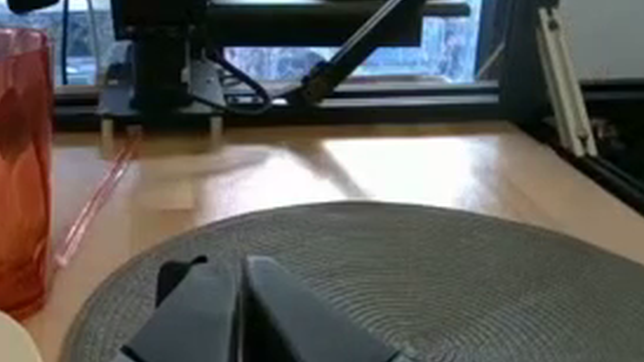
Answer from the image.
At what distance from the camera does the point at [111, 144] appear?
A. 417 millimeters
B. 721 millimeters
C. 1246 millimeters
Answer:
B
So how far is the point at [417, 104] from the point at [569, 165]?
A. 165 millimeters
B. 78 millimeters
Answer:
A
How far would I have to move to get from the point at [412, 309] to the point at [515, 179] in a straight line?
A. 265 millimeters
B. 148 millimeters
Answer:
A
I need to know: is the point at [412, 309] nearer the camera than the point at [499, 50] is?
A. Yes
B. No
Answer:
A
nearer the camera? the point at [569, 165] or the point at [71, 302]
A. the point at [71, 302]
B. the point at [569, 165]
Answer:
A
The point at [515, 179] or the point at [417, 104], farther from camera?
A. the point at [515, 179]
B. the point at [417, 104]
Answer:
B
